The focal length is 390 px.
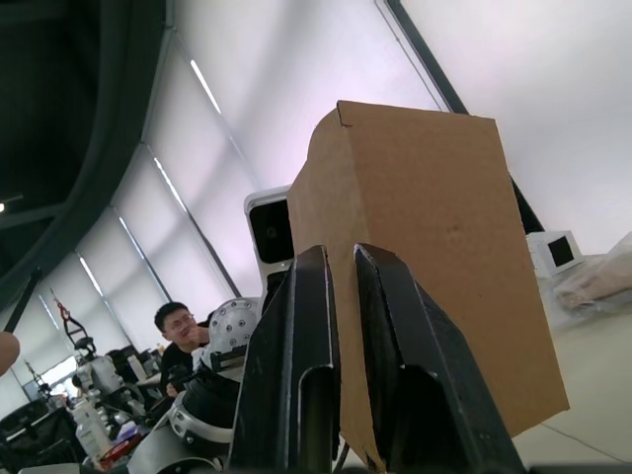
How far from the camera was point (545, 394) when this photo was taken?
11.8 centimetres

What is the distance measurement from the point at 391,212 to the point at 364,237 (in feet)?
0.038

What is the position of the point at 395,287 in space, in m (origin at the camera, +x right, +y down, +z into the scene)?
(0.015, 0.010, 0.073)

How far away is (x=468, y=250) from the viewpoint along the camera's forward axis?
0.391 ft

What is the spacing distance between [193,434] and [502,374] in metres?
0.274

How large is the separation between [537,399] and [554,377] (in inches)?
0.39

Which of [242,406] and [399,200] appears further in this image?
[399,200]

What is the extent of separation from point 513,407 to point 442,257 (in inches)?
1.92

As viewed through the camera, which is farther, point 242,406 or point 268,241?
point 268,241

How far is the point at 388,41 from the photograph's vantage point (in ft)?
3.865

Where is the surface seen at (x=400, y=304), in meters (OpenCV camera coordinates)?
(0.015, 0.012, 0.070)

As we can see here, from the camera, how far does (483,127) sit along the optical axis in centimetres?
13.2

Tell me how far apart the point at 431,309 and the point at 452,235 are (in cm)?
5.3

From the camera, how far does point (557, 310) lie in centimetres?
56.1

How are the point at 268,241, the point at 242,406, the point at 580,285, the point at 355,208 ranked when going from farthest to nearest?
1. the point at 580,285
2. the point at 268,241
3. the point at 355,208
4. the point at 242,406

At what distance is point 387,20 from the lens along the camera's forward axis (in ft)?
3.702

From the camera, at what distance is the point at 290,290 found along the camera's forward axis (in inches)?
2.88

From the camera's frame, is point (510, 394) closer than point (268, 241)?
Yes

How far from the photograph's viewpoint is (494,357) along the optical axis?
114 millimetres

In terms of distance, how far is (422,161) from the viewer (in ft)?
0.388

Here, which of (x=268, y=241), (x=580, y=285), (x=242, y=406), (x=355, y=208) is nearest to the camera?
(x=242, y=406)

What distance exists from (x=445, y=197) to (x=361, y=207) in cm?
3.0

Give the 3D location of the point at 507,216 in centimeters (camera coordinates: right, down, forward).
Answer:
(6.4, -0.6, 12.8)
